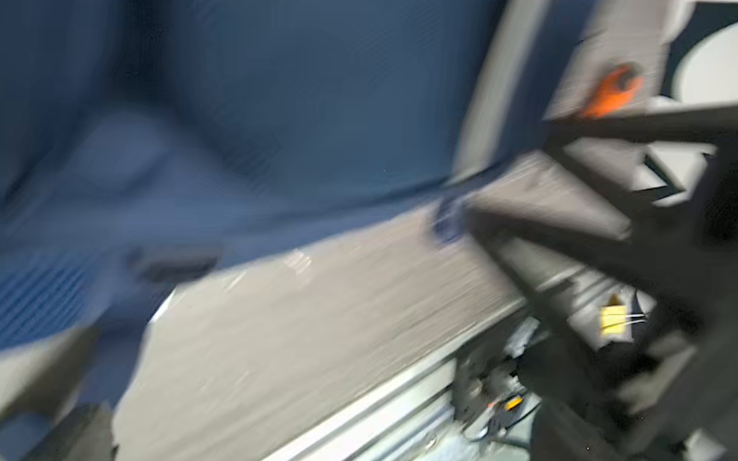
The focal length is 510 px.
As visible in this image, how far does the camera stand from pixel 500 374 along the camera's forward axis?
48.4 centimetres

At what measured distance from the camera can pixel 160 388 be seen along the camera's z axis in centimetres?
24.0

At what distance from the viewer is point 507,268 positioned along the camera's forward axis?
182 millimetres

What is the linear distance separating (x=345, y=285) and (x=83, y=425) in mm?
231

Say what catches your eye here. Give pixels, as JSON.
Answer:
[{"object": "orange-handled screwdriver", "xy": [608, 90]}]

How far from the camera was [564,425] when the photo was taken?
9.3 cm

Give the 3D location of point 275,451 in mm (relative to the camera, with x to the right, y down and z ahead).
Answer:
(-58, 121, 318)

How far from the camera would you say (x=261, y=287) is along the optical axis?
265mm

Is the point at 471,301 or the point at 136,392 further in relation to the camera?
the point at 471,301

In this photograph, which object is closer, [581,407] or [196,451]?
[196,451]

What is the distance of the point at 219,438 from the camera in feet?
0.918

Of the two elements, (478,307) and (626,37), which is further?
(626,37)

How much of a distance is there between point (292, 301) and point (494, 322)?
0.243m

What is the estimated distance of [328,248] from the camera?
29.2 centimetres

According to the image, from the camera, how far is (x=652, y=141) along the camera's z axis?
19.7 centimetres

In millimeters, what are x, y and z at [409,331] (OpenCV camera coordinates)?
(27, 65, 384)

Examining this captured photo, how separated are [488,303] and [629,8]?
0.975 ft

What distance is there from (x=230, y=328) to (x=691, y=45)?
653 millimetres
